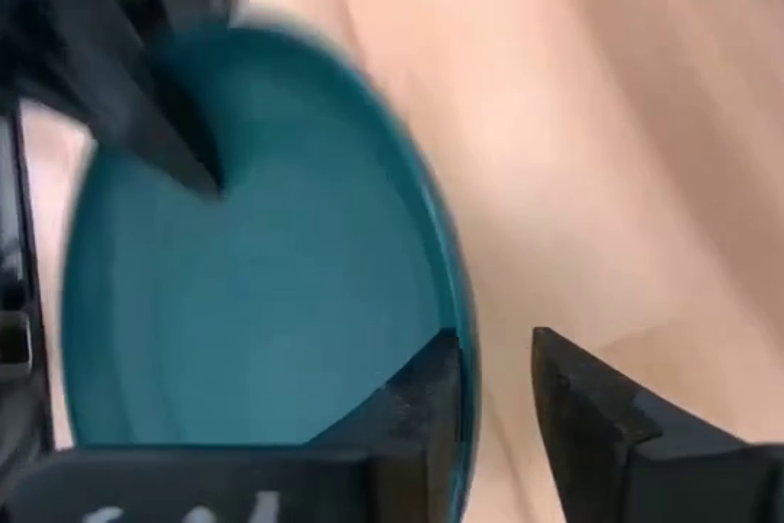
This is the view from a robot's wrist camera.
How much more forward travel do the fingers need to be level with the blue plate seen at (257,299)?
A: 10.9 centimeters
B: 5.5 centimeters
B
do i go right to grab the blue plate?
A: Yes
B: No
B
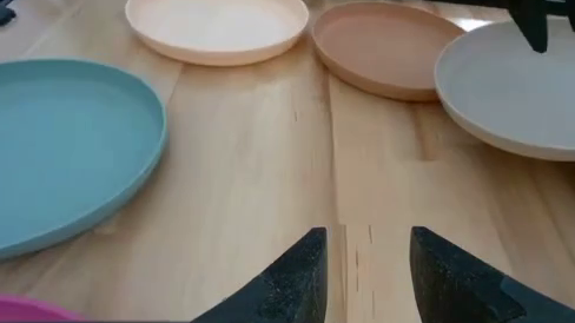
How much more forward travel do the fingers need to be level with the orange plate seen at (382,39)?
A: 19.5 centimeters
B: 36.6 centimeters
B
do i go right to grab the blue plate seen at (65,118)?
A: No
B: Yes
A
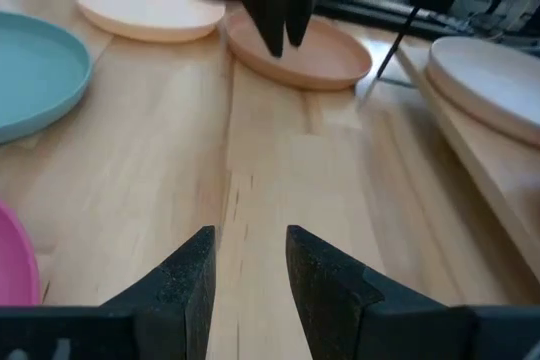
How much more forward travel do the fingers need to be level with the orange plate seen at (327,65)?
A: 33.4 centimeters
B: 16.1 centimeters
A
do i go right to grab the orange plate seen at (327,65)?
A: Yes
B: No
A
